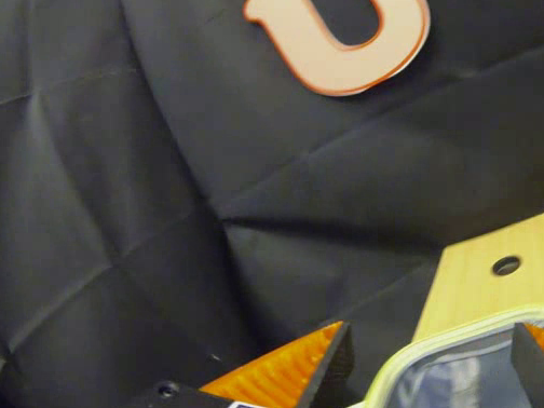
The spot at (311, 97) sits 0.60 metres from the camera.
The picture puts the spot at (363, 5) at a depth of 0.46 metres.
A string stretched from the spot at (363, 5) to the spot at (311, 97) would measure 0.21 metres.
